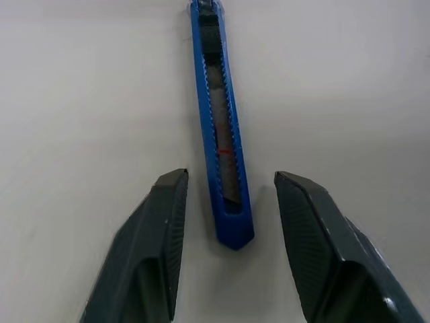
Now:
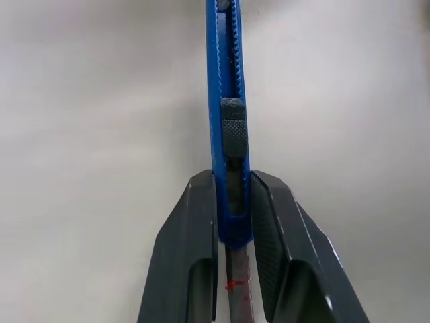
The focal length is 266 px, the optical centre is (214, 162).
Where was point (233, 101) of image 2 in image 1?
moved
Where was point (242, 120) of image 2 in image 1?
moved
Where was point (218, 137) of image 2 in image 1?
moved
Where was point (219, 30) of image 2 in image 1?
moved
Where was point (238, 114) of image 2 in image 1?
moved
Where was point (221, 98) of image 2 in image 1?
moved
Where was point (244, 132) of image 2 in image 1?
moved
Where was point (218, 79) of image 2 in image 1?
moved
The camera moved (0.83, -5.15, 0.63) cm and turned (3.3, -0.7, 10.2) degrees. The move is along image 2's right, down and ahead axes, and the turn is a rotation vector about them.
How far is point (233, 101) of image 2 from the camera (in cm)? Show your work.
Match in image 1: it moved, so can't triangulate
Depth by eye ≈ 9.2 cm
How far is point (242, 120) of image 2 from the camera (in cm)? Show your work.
Match in image 1: it moved, so can't triangulate
Depth by eye ≈ 9.1 cm
